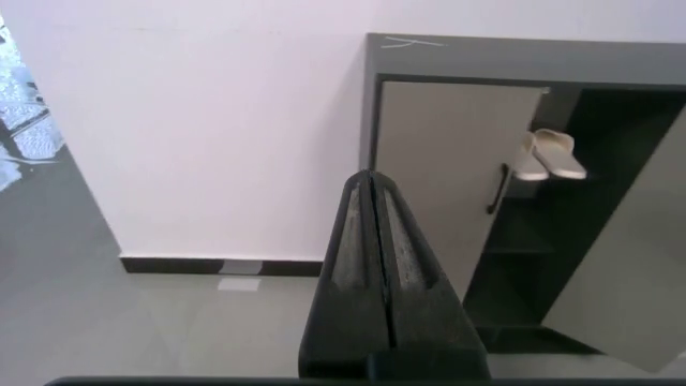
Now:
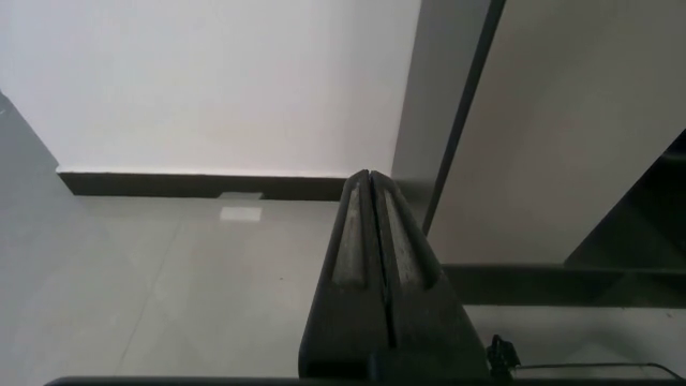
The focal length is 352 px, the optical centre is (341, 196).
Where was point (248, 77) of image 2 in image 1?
[255, 203]
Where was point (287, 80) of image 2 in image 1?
[280, 205]
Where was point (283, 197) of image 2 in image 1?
[276, 273]
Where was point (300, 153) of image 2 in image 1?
[288, 245]
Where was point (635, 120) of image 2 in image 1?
[459, 251]
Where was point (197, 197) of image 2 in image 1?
[215, 273]
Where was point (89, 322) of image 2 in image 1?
[145, 365]
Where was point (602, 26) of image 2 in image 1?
[425, 218]
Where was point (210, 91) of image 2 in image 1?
[230, 210]
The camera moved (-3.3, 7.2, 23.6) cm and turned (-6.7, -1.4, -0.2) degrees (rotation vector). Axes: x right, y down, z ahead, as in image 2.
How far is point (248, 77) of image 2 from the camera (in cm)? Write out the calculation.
Match in image 1: (255, 203)
Lens distortion: small
With the camera's turn undone = (255, 203) rotated by (6.7, 1.4, 0.2) degrees = (264, 162)
Disparity in y = 162 - 77 = 85 px
Pixels from centre = 162 - 196 = -34 px
Depth = (focal length * move down - pixels from centre * move ahead) / disparity = (352 * 7.2 - (-34) * 23.6) / 85 = (2534.4 - (-802.4)) / 85 = 3336.8 / 85 = 39.3 cm
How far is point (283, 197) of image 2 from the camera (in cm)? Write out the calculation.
Match in image 1: (276, 273)
Lens distortion: small
With the camera's turn undone = (276, 273) rotated by (6.7, 1.4, 0.2) degrees = (286, 230)
Disparity in y = 230 - 197 = 33 px
Pixels from centre = 230 - 196 = 34 px
Depth = (focal length * move down - pixels from centre * move ahead) / disparity = (352 * 7.2 - 34 * 23.6) / 33 = (2534.4 - 802.4) / 33 = 1732 / 33 = 52.5 cm
